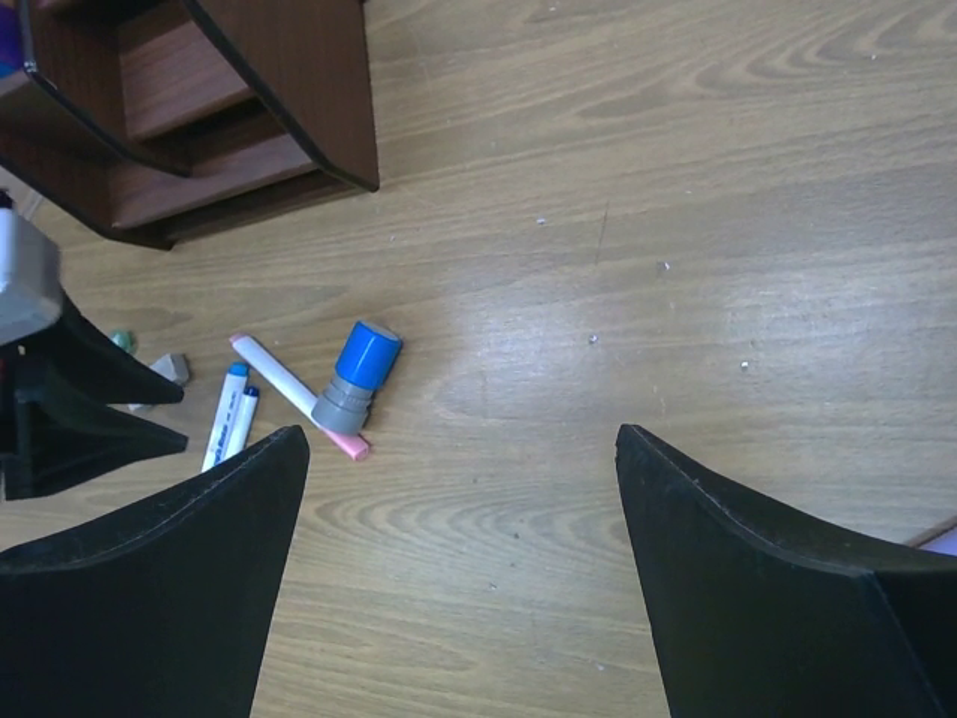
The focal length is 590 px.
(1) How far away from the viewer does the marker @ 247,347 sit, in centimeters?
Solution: 37.5 cm
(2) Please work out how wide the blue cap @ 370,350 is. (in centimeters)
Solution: 2.7 cm
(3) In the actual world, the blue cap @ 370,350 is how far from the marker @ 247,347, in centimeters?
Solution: 10.6 cm
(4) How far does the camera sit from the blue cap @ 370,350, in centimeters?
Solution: 31.9 cm
